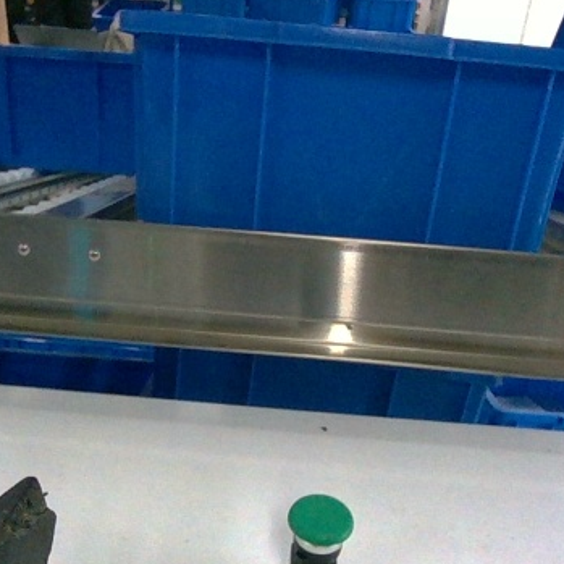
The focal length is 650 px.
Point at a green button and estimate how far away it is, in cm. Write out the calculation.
Position in the image: (320, 519)
Endpoints: (288, 520), (353, 520)
Apparent span = 353 − 288 = 65 px
Physical span ≈ 3.7 cm
Depth = focal length × physical span / apparent span = 650 × 3.7 / 65 = 37.0 cm
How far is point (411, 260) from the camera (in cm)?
48.2
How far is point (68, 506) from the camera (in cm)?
47.8
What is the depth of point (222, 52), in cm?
45.5
